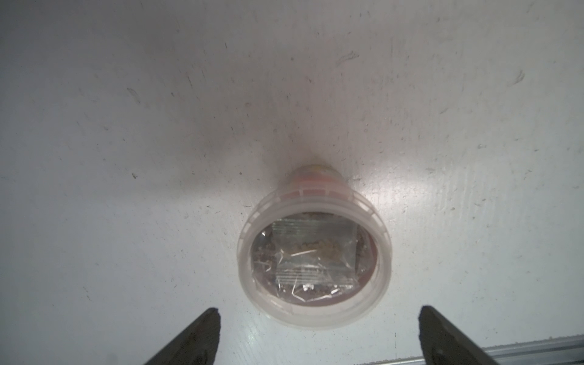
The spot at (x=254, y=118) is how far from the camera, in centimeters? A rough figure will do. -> Roughly 12 centimeters.
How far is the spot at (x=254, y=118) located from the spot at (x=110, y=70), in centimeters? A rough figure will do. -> My estimate is 8 centimeters.
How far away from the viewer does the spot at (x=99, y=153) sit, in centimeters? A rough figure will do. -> The spot at (x=99, y=153) sits about 13 centimeters away.
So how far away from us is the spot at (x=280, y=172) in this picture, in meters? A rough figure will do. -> The depth is 0.14 meters.
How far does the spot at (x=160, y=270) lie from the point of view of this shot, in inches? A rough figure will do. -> It's 7 inches away.
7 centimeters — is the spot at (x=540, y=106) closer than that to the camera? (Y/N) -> N
